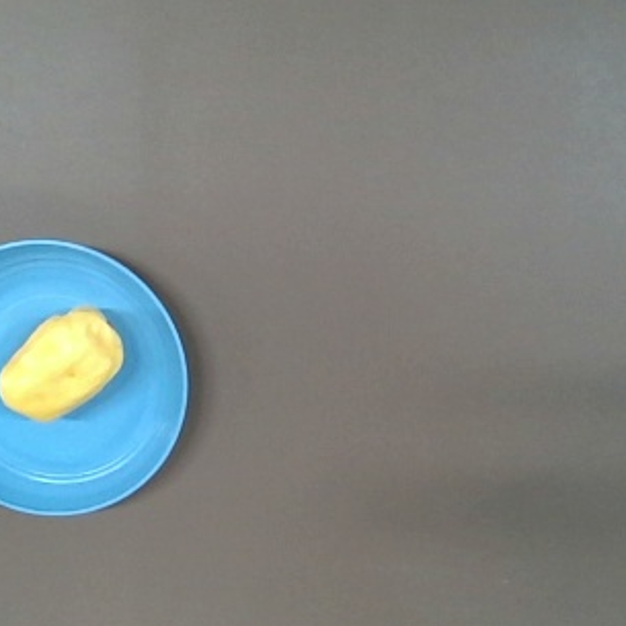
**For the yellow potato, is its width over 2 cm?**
Yes.

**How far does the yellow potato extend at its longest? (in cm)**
8.5

